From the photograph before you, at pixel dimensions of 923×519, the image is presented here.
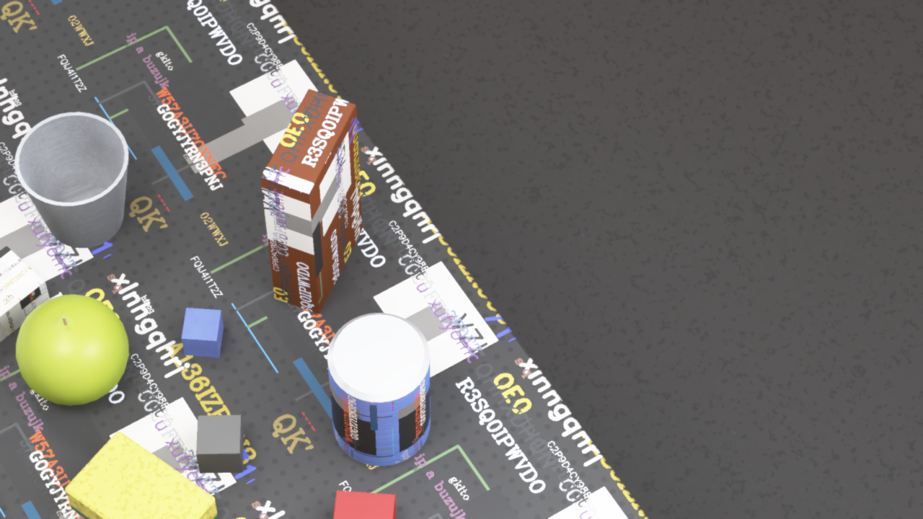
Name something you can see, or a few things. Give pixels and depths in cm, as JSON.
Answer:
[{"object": "cube", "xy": [220, 444], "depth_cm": 174.4}, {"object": "box", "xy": [313, 200], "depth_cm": 171.1}]

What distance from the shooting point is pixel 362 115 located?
2944mm

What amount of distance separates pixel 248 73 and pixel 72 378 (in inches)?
13.62

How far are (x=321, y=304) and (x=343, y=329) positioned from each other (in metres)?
0.131

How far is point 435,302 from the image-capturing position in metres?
1.848

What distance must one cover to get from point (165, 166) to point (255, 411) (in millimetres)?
239

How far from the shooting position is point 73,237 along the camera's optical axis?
1.851 meters

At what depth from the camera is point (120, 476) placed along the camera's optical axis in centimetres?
173.0

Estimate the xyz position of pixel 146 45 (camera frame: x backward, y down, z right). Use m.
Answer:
(-1.976, -0.180, -0.264)

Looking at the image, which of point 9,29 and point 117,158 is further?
point 9,29

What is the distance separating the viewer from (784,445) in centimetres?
270.6

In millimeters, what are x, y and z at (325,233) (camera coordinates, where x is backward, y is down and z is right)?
(-1775, -20, -103)

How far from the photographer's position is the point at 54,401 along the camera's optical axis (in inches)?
69.52

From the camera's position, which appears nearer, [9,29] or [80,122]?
[80,122]

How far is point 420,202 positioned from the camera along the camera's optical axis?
2877 mm

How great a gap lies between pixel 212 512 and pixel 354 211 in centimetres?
26.7

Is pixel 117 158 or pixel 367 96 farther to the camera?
pixel 367 96

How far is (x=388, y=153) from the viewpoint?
2.914 meters
